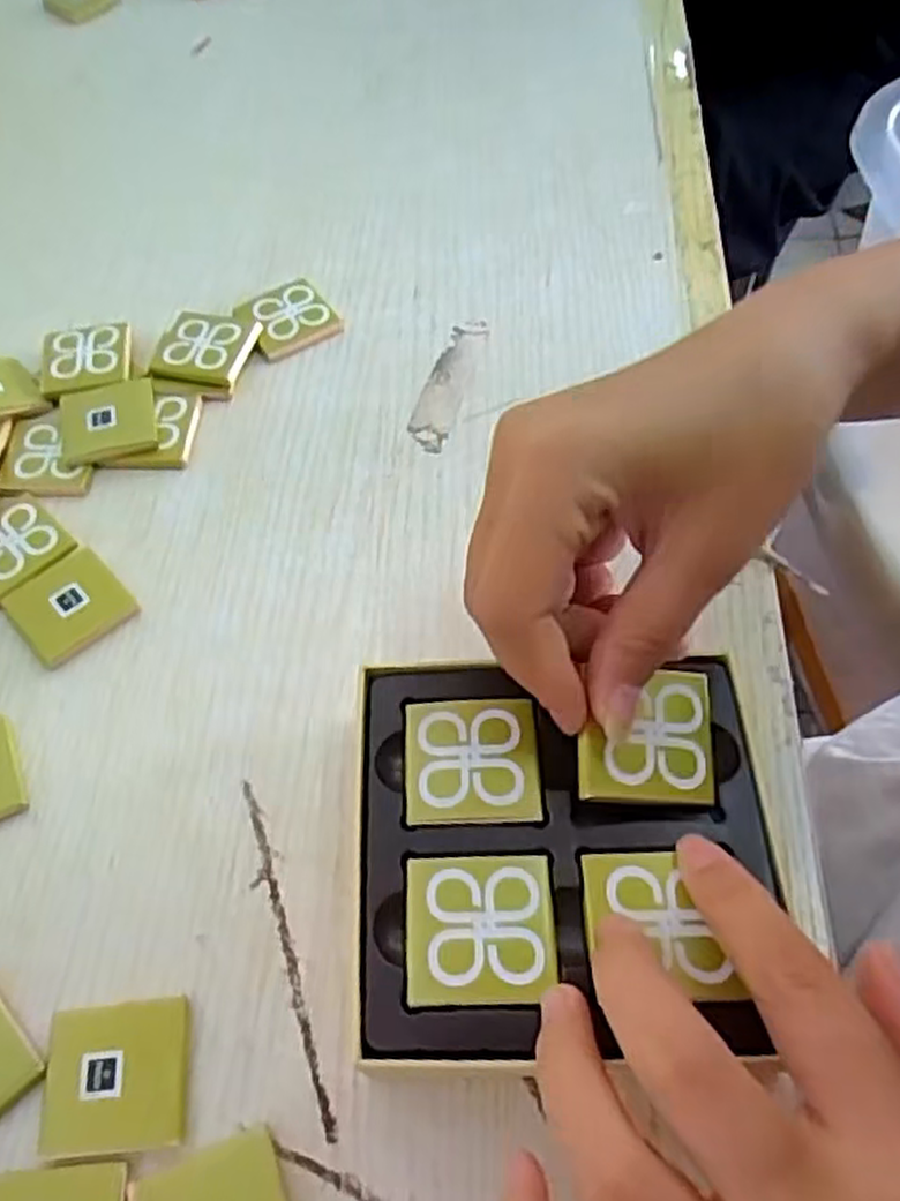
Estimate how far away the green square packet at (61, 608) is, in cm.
30.6
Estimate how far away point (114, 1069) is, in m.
0.23
